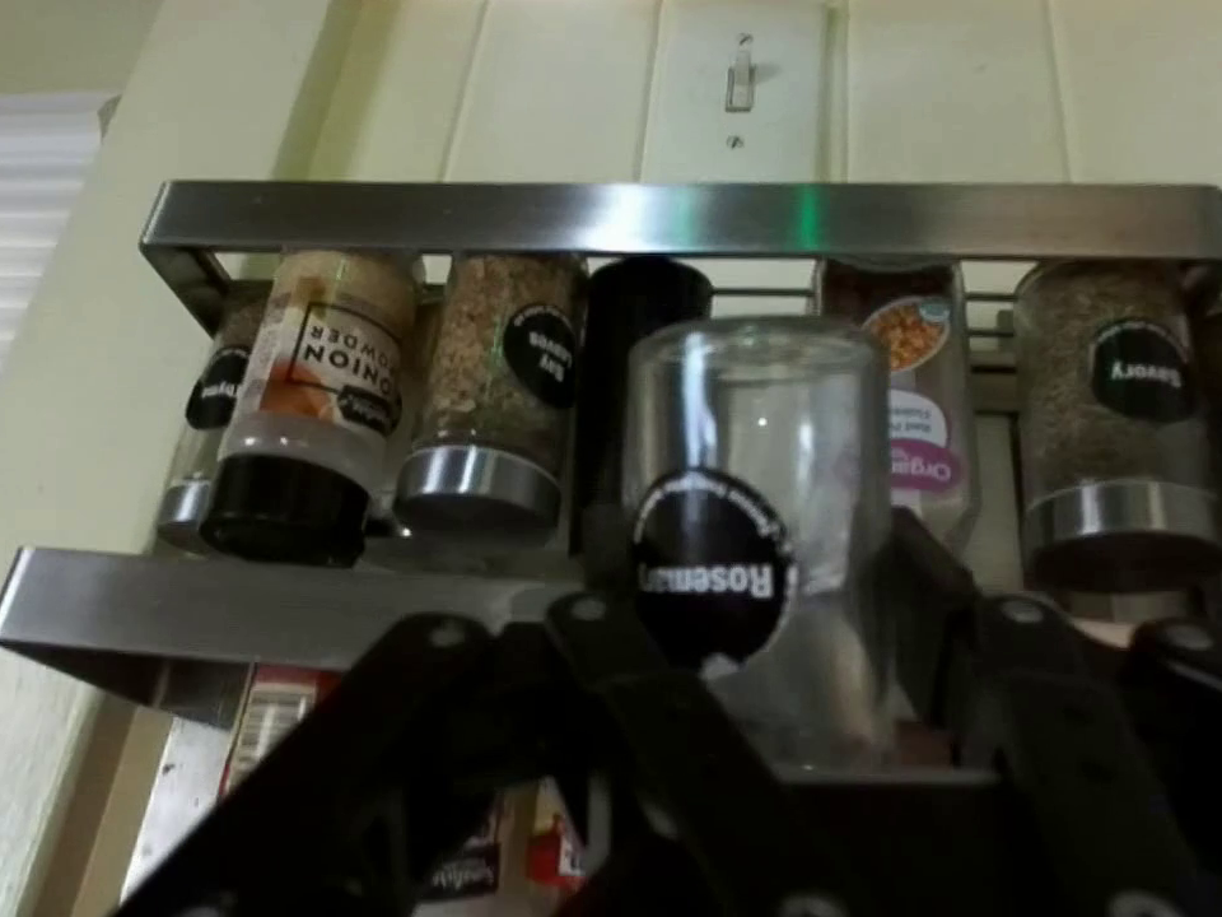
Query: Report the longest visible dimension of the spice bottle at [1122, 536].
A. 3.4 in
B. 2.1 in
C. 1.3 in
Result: A. 3.4 in
